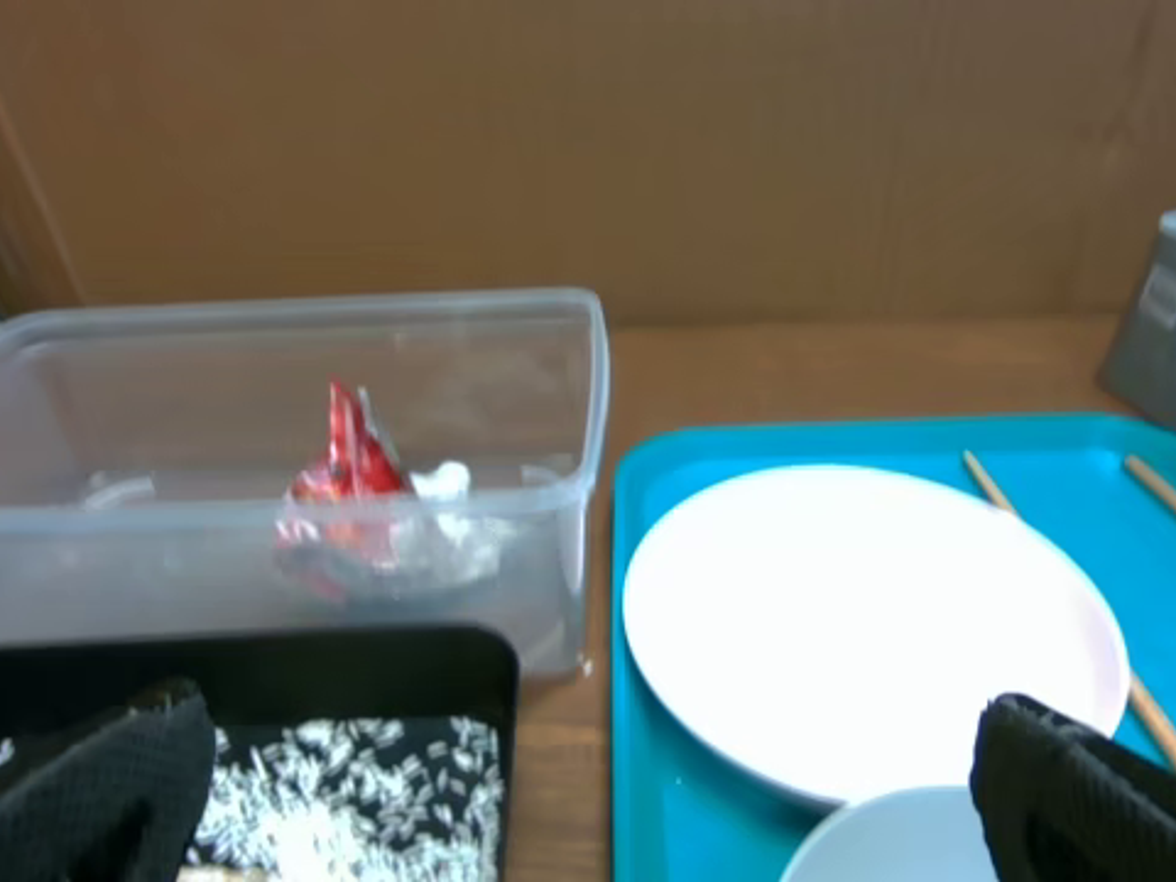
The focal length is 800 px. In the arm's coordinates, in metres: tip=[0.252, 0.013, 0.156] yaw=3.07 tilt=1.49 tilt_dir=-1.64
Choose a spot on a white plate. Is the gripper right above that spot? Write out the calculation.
White plate: at (848, 601)
Going straight down, the gripper lands: below the image
Offset right in the image ≈ 0.101 m
Offset up in the image ≈ 0.195 m
Image right, in the arm's axes = (cos(yaw), sin(yaw)) = (cos(3.07), sin(3.07)) = (-0.997, 0.072)
Image up, in the arm's axes = (-sin(yaw), cos(yaw)) = (-0.072, -0.997)
Move = offset right × image right + offset up × image up = 0.101 × (-0.997, 0.072) + 0.195 × (-0.072, -0.997) = (-0.115, -0.187) m
New position = tip + move = (0.252, 0.013) + (-0.115, -0.187) = (0.137, -0.174) m
Distance to move = √((-0.115)² + (-0.187)²) = 0.220 m
Lined up (within 0.02 m)? 0.220 ≥ 0.02, so no
